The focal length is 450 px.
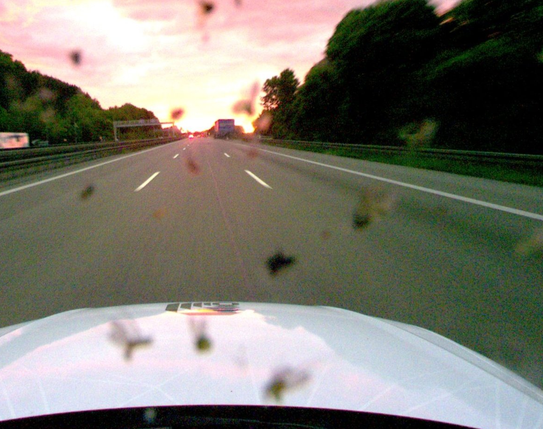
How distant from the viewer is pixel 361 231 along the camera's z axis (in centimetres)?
755

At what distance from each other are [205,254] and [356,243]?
217 cm

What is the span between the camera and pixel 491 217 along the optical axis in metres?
8.77

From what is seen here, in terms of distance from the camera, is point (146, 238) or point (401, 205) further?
point (401, 205)

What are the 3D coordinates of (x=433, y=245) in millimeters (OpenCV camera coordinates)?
(2116, 353, 6724)

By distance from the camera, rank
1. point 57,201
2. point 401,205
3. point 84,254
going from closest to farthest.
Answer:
point 84,254 < point 401,205 < point 57,201

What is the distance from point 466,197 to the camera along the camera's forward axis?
11.2 m

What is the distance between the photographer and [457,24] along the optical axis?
32.5 metres

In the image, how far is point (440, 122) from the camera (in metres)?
26.6

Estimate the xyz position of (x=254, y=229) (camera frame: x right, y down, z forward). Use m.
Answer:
(-0.31, 0.22, 7.68)

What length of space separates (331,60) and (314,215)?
34065 millimetres

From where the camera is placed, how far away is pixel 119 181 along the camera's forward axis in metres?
15.7

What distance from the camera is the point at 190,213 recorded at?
9145 millimetres

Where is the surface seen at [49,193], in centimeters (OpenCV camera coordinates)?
(-659, -55, 1258)

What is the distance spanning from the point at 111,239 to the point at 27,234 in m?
1.63

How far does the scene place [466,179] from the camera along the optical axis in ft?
48.4

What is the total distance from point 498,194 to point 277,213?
5.66 meters

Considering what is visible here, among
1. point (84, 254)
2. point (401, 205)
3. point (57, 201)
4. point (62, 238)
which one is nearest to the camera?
point (84, 254)

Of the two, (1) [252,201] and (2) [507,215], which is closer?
(2) [507,215]

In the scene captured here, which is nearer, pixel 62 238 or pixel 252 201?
pixel 62 238

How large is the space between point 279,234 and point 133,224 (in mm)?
2686

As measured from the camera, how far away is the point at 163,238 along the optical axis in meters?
6.95

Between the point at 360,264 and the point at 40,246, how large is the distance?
4.44m
